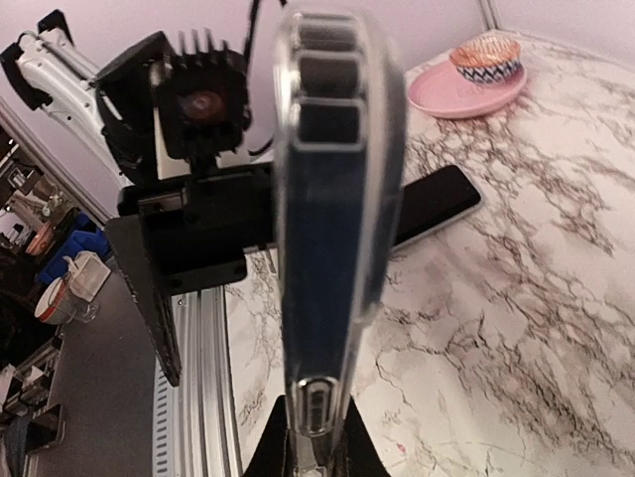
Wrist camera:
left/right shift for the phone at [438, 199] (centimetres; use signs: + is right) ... 14
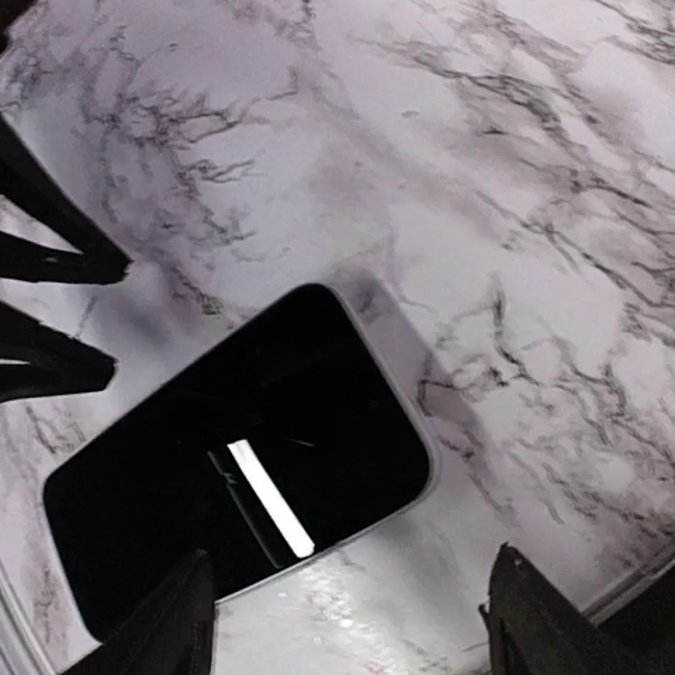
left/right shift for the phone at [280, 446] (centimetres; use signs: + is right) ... -2
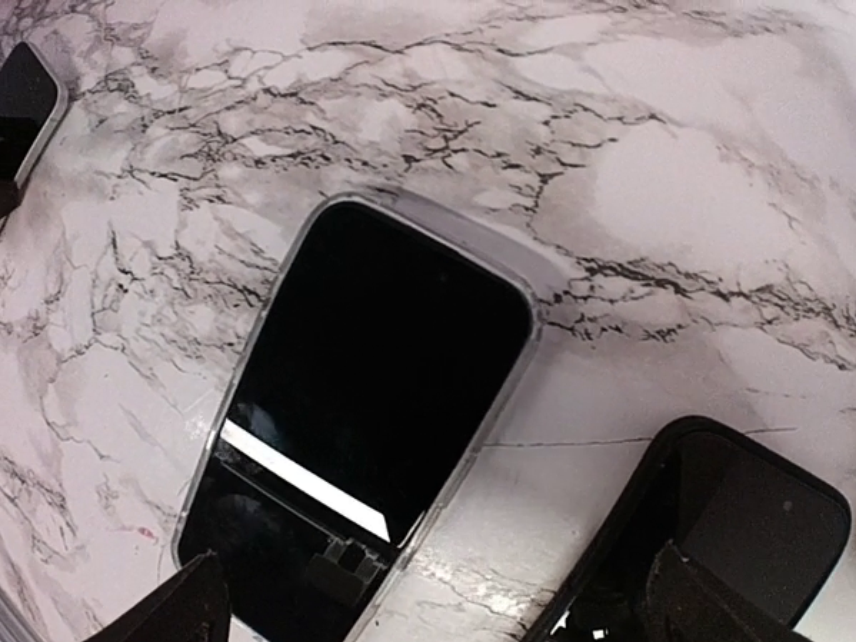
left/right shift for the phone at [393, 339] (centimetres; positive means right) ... -1
